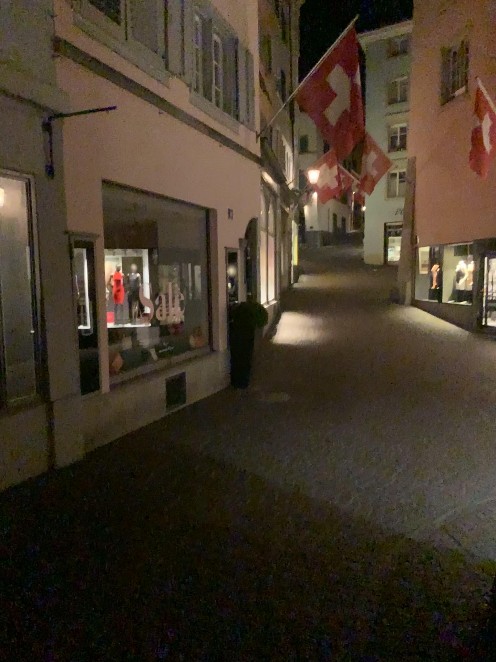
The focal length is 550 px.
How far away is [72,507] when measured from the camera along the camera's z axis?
12.9 feet

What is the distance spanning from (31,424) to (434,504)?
334 cm

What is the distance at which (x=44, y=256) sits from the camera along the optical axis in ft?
15.2

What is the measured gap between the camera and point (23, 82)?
170 inches

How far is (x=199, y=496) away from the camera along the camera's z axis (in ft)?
14.0

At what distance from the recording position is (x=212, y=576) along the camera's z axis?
314 centimetres

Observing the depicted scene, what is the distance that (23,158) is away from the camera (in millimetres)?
4398

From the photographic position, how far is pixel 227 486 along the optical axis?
4539 millimetres

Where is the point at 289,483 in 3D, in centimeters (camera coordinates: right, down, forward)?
(36, 136, 470)

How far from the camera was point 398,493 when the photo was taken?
464 cm

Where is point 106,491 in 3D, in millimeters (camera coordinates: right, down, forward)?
(-1080, 1282, 4230)

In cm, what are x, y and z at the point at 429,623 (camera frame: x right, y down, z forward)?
(91, 150, 277)

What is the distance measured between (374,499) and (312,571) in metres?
1.42

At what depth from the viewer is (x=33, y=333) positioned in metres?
4.57

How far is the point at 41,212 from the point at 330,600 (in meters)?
3.63
